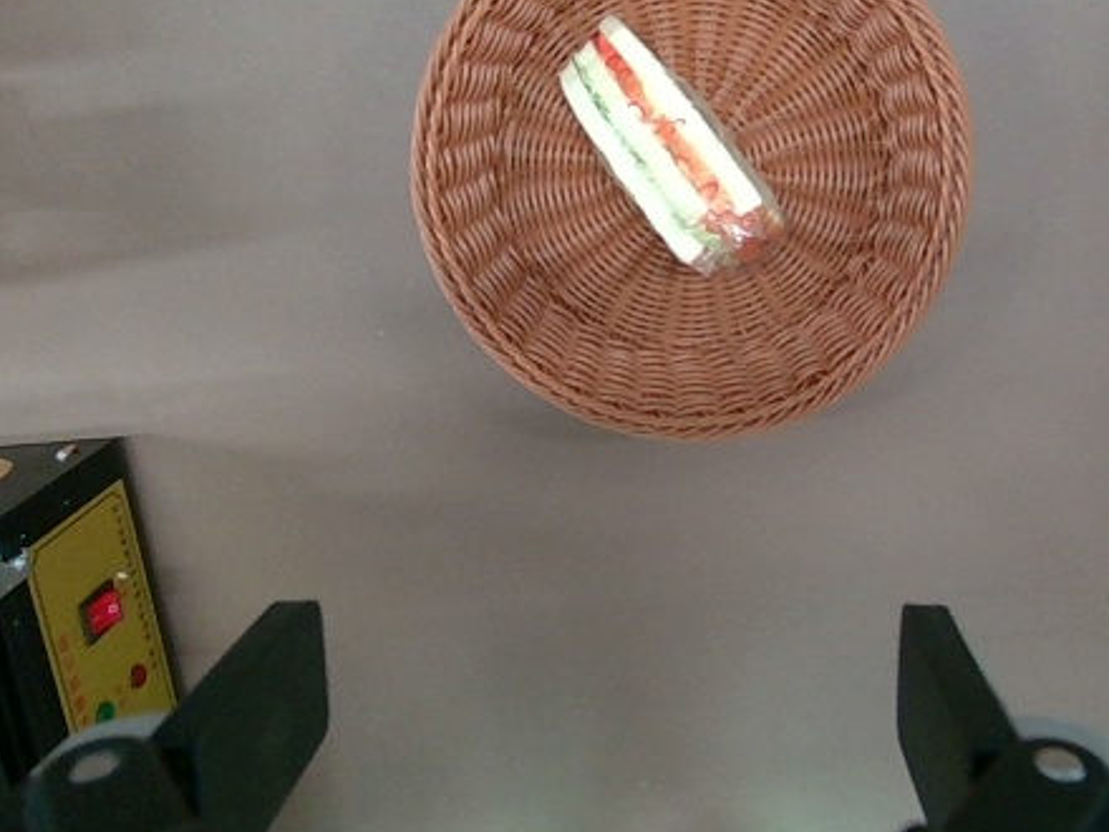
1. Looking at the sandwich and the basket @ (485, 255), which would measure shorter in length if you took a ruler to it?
The sandwich.
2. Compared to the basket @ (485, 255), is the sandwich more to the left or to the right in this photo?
Right.
